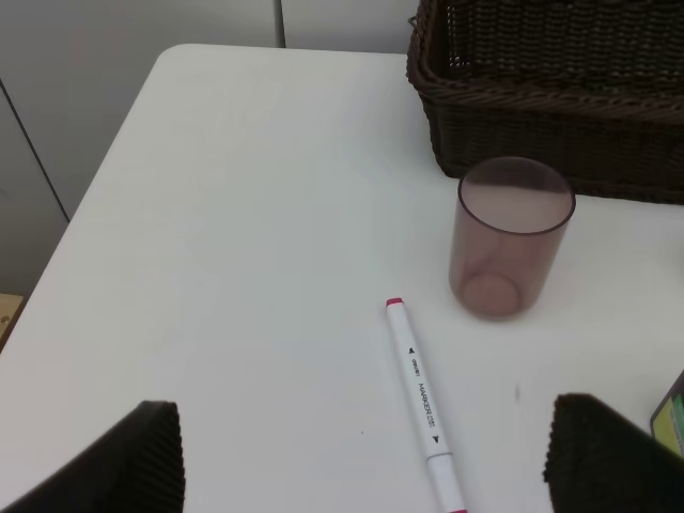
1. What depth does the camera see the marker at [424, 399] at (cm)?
36.0 centimeters
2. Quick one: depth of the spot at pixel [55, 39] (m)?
0.675 meters
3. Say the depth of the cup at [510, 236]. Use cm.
34.2 centimeters
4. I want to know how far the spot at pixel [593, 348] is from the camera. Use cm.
39.2 centimeters
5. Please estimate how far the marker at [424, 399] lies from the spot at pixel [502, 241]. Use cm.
9.7 centimeters
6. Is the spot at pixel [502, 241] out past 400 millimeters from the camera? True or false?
false
